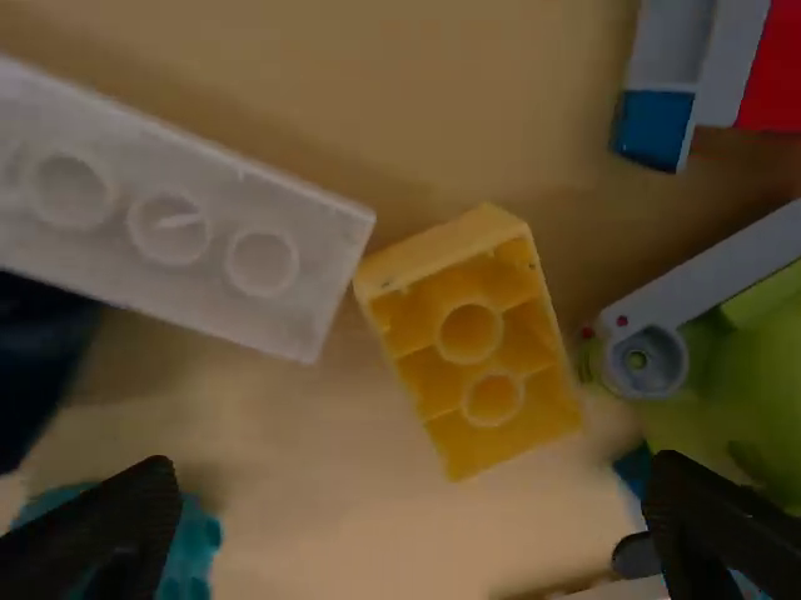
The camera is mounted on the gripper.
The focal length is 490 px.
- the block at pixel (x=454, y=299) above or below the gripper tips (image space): above
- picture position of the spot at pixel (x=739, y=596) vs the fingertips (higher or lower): lower
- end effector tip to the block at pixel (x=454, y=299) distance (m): 0.04
